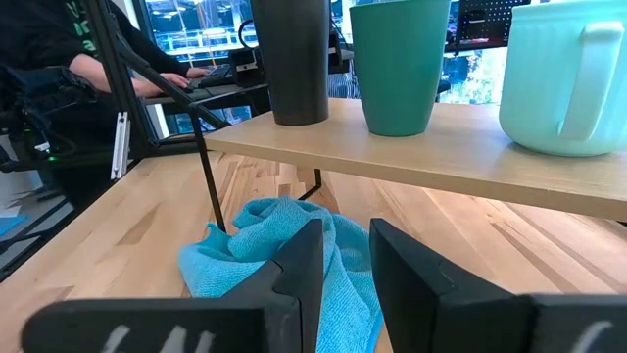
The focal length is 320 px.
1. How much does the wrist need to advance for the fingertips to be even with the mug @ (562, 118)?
0.098 m
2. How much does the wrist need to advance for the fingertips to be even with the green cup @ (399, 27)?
0.156 m
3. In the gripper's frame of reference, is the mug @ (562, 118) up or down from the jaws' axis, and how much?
Up by 0.022 m
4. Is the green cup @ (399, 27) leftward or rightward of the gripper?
Right
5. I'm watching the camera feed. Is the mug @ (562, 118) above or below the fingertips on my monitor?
Above
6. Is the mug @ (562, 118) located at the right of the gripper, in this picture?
Yes
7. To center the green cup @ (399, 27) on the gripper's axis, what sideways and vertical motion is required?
Right by 0.047 m, up by 0.076 m
